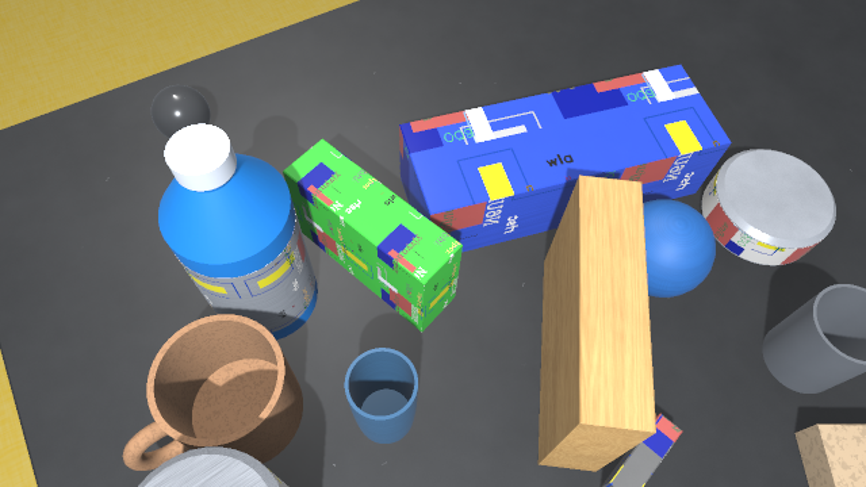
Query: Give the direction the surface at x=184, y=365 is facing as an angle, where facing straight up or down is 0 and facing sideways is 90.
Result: About 90°.
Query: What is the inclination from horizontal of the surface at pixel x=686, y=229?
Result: About 9°.
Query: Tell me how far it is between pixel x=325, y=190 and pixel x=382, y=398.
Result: About 5 inches.
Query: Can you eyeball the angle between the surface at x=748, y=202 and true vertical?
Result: About 90°.
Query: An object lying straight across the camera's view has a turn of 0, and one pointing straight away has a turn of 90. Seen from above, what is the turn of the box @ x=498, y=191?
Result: About 17°.
